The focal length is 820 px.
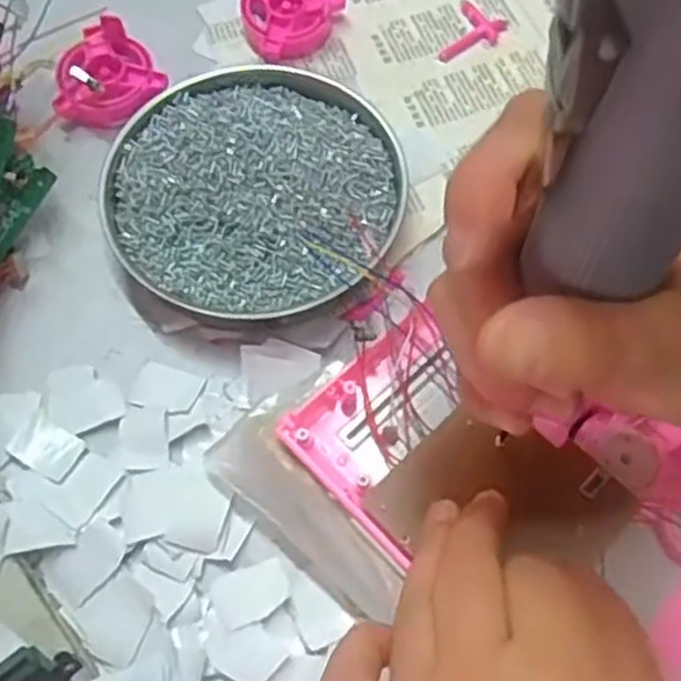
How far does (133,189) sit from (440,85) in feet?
0.55

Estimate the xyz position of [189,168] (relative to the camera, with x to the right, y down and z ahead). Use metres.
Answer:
(-0.070, -0.080, 0.380)

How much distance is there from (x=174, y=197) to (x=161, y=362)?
7.7cm

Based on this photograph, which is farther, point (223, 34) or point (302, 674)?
point (223, 34)

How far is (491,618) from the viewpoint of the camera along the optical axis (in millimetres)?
232

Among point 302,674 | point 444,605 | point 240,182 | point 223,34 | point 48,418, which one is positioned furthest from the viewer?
point 223,34

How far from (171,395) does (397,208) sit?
0.433ft

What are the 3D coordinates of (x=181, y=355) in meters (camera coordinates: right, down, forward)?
(-0.070, 0.007, 0.364)

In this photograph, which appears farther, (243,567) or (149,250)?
(149,250)

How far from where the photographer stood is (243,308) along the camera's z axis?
362 mm

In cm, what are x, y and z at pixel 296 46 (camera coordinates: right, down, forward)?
(-2.3, -15.3, 42.1)

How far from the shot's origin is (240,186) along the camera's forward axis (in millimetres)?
383

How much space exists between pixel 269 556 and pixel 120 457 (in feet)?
0.24

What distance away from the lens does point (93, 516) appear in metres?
0.33

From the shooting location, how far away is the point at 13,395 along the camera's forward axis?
0.35 metres

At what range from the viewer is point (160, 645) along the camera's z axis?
12.03 inches

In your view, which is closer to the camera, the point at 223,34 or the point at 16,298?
the point at 16,298

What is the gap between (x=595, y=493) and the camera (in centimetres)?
29.6

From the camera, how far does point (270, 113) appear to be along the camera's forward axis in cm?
39.3

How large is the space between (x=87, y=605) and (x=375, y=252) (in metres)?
0.19

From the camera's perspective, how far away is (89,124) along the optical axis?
0.41 meters

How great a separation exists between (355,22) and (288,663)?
0.32 m

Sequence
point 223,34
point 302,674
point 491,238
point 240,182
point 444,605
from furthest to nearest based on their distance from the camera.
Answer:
point 223,34
point 240,182
point 302,674
point 444,605
point 491,238
